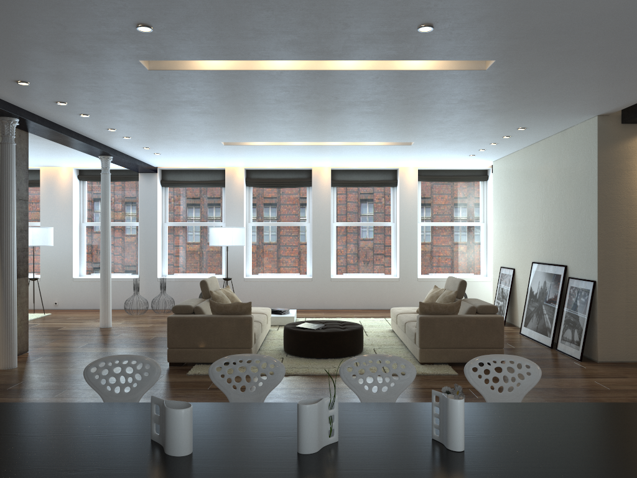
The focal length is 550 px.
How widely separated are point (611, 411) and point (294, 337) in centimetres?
477

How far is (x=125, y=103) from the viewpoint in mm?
6087

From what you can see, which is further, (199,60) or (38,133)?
(38,133)

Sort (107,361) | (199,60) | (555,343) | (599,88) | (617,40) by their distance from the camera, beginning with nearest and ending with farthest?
(107,361), (617,40), (199,60), (599,88), (555,343)

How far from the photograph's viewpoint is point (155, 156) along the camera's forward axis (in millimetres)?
10040

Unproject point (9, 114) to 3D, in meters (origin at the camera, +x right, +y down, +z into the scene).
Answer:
(-3.48, -1.40, 6.21)

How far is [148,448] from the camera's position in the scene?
2015mm

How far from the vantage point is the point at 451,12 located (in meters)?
3.65

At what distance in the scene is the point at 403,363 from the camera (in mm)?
3116

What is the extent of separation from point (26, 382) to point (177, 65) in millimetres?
3629

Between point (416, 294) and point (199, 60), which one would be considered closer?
point (199, 60)

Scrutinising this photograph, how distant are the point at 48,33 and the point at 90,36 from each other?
11.4 inches

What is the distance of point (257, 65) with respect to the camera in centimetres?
491

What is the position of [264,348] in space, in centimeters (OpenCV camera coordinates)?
(-73, 148, 747)

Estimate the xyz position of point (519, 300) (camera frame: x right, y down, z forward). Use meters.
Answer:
(3.39, 1.03, 9.31)

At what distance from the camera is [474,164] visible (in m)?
11.0

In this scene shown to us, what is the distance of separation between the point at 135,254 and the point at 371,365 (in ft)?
32.5

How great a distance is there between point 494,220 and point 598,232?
3944 mm

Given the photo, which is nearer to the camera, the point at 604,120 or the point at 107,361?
the point at 107,361

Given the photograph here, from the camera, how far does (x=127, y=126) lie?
7.37m

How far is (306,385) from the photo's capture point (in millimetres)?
5631

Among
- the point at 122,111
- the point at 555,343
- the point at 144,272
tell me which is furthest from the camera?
the point at 144,272

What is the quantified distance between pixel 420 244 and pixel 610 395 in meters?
6.90
